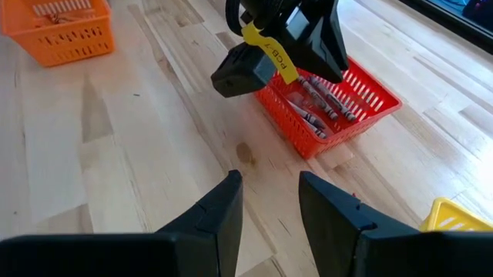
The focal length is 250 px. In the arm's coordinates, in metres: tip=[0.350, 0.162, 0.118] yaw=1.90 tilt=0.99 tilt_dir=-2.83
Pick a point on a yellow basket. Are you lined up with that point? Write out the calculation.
Yellow basket: pixel (449, 218)
Spot straight below the gripper: (259, 249)
Offset right in the picture ≈ 0.147 m
Offset up in the picture ≈ 0.015 m
Picture right, in the arm's axes = (cos(yaw), sin(yaw)) = (cos(1.90), sin(1.90)) = (-0.323, 0.946)
Picture up, in the arm's axes = (-sin(yaw), cos(yaw)) = (-0.946, -0.323)
Move = offset right × picture right + offset up × picture up = 0.147 × (-0.323, 0.946) + 0.015 × (-0.946, -0.323) = (-0.062, 0.134) m
New position = tip + move = (0.350, 0.162) + (-0.062, 0.134) = (0.288, 0.296) m
Length of the move = √((-0.062)² + 0.134²) = 0.148 m
Lined up (within 0.02 m)? 0.148 ≥ 0.02, so no
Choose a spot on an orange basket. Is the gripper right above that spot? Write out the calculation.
Orange basket: pixel (58, 28)
Spot straight below the gripper: (259, 249)
Offset right in the picture ≈ -0.237 m
Offset up in the picture ≈ 0.227 m
Picture right, in the arm's axes = (cos(yaw), sin(yaw)) = (cos(1.90), sin(1.90)) = (-0.323, 0.946)
Picture up, in the arm's axes = (-sin(yaw), cos(yaw)) = (-0.946, -0.323)
Move = offset right × picture right + offset up × picture up = -0.237 × (-0.323, 0.946) + 0.227 × (-0.946, -0.323) = (-0.138, -0.298) m
New position = tip + move = (0.350, 0.162) + (-0.138, -0.298) = (0.212, -0.136) m
Length of the move = √((-0.138)² + (-0.298)²) = 0.328 m
Lined up (within 0.02 m)? 0.328 ≥ 0.02, so no
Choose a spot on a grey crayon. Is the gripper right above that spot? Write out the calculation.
Grey crayon: pixel (331, 95)
Spot straight below the gripper: (259, 249)
Offset right in the picture ≈ 0.095 m
Offset up in the picture ≈ 0.184 m
Picture right, in the arm's axes = (cos(yaw), sin(yaw)) = (cos(1.90), sin(1.90)) = (-0.323, 0.946)
Picture up, in the arm's axes = (-sin(yaw), cos(yaw)) = (-0.946, -0.323)
Move = offset right × picture right + offset up × picture up = 0.095 × (-0.323, 0.946) + 0.184 × (-0.946, -0.323) = (-0.205, 0.030) m
New position = tip + move = (0.350, 0.162) + (-0.205, 0.030) = (0.145, 0.192) m
Length of the move = √((-0.205)² + 0.030²) = 0.207 m
Lined up (within 0.02 m)? 0.207 ≥ 0.02, so no
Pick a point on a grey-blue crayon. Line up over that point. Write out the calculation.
Grey-blue crayon: pixel (319, 122)
Spot straight below the gripper: (259, 249)
Offset right in the picture ≈ 0.072 m
Offset up in the picture ≈ 0.140 m
Picture right, in the arm's axes = (cos(yaw), sin(yaw)) = (cos(1.90), sin(1.90)) = (-0.323, 0.946)
Picture up, in the arm's axes = (-sin(yaw), cos(yaw)) = (-0.946, -0.323)
Move = offset right × picture right + offset up × picture up = 0.072 × (-0.323, 0.946) + 0.140 × (-0.946, -0.323) = (-0.156, 0.023) m
New position = tip + move = (0.350, 0.162) + (-0.156, 0.023) = (0.194, 0.185) m
Length of the move = √((-0.156)² + 0.023²) = 0.158 m
Lined up to begin with (within 0.02 m)? 0.158 ≥ 0.02, so no
